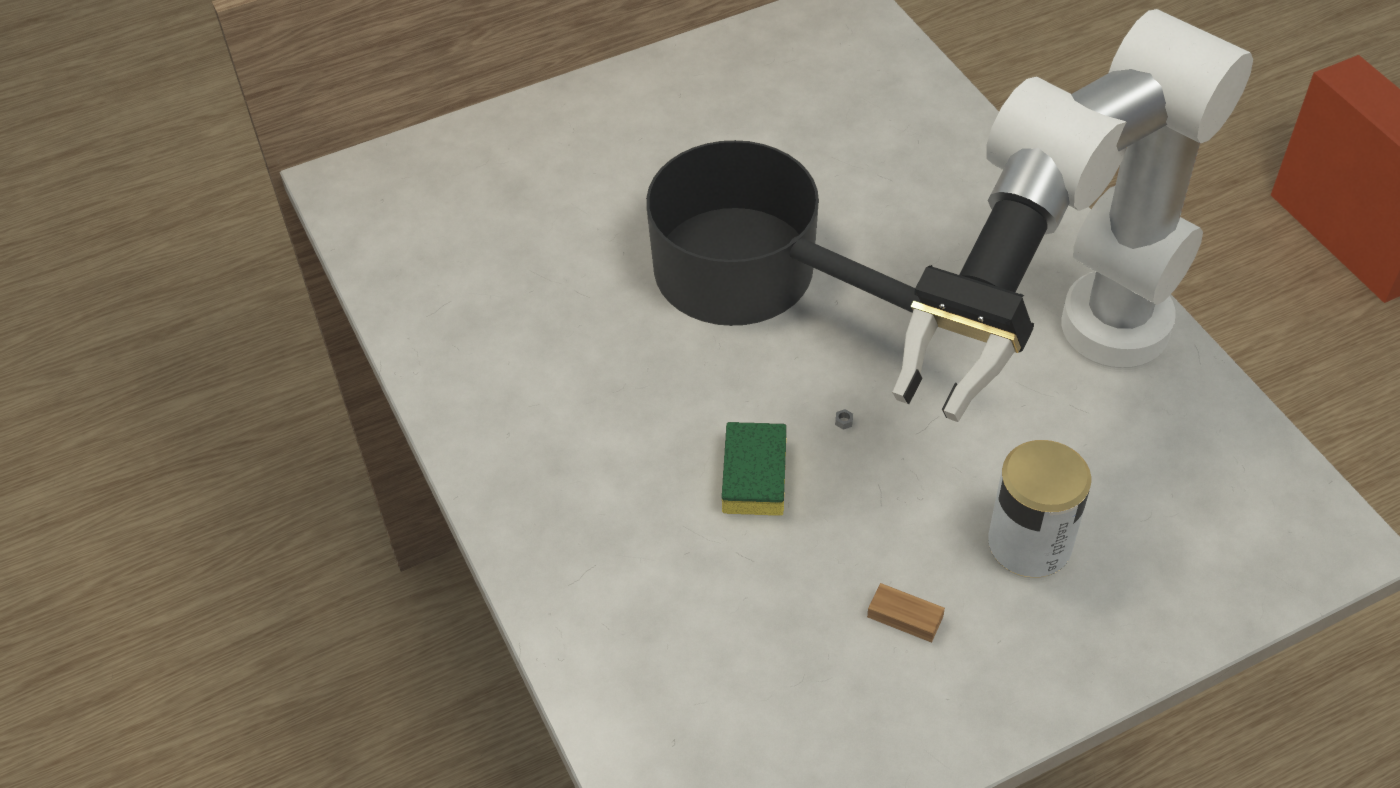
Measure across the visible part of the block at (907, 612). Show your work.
Actual size ≈ 6.1 cm
Endpoints: (872, 599), (939, 625)
Size in pixels = √((939 - 872)² + (625 - 599)²) = 72 px
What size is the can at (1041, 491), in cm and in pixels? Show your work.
Actual size ≈ 12.4 cm
Endpoints: (1021, 575), (1054, 442)
Size in pixels = √((1054 - 1021)² + (575 - 442)²) = 137 px
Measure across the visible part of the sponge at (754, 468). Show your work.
Actual size ≈ 5.6 cm
Endpoints: (723, 467), (784, 469)
Size in pixels = √((784 - 723)² + (469 - 467)²) = 61 px
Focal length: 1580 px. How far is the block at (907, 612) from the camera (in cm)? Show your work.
Distance = focal length · actual size / size in pixels = 1580 · 6.1 / 72 = 133.9 cm
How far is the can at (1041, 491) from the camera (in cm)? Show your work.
Distance = focal length · actual size / size in pixels = 1580 · 12.4 / 137 = 143.0 cm
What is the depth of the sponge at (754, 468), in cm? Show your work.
Distance = focal length · actual size / size in pixels = 1580 · 5.6 / 61 = 145.0 cm
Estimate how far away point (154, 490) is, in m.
2.479
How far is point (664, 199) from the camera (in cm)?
161.5
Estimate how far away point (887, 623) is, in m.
1.359
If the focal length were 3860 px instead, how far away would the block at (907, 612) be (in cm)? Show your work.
Distance = focal length · actual size / size in pixels = 3860 · 6.1 / 72 = 327.0 cm
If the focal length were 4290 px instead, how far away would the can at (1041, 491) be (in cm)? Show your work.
Distance = focal length · actual size / size in pixels = 4290 · 12.4 / 137 = 388.3 cm
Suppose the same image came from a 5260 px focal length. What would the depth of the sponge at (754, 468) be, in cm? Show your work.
Distance = focal length · actual size / size in pixels = 5260 · 5.6 / 61 = 482.9 cm
